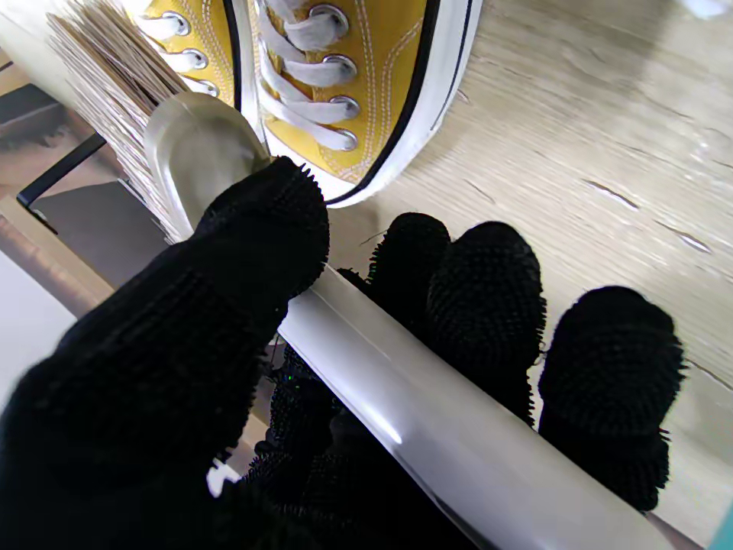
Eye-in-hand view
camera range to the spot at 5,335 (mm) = 458
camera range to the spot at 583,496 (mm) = 77
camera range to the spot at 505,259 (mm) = 88
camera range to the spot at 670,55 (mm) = 119
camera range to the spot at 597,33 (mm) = 127
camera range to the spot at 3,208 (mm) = 281
